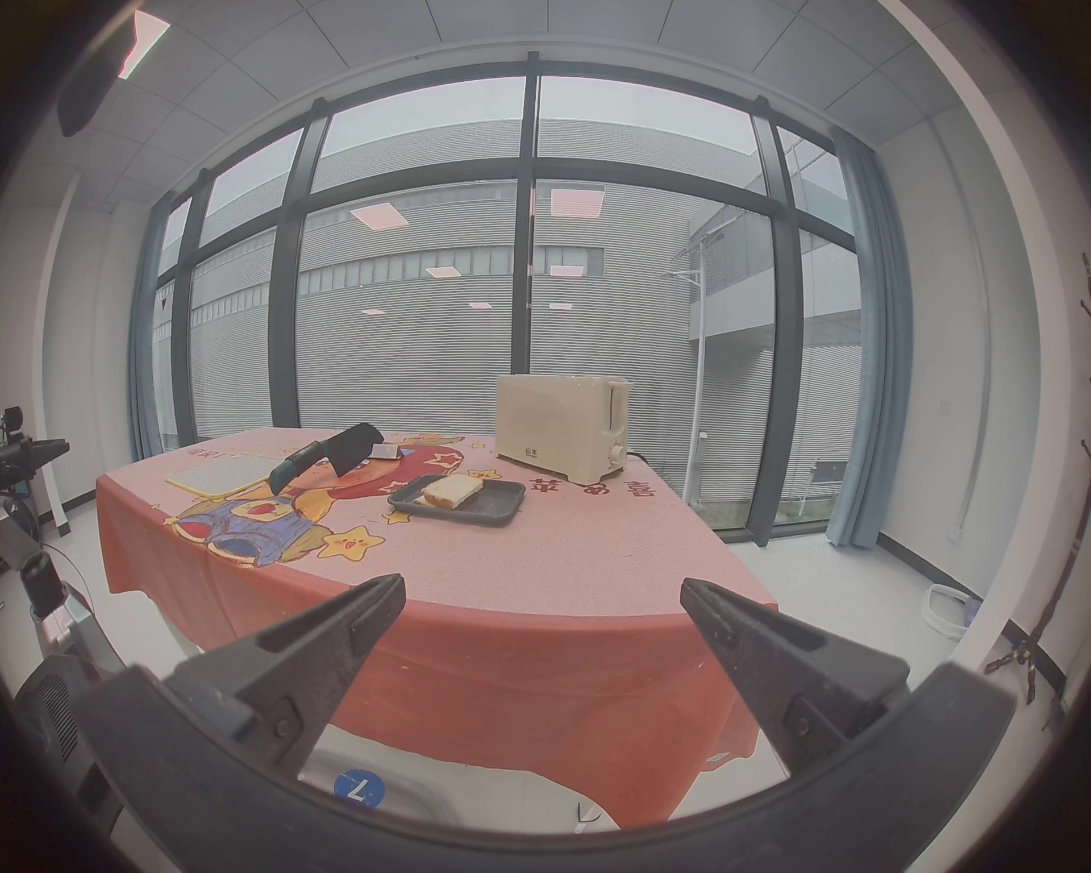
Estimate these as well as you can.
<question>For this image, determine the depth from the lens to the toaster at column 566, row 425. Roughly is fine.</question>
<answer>45cm.</answer>
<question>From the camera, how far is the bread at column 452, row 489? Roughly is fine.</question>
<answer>35cm.</answer>
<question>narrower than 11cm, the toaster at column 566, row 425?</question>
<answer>No.</answer>
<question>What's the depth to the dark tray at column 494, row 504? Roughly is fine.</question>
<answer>36cm.</answer>
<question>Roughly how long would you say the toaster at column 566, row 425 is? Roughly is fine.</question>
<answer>24cm.</answer>
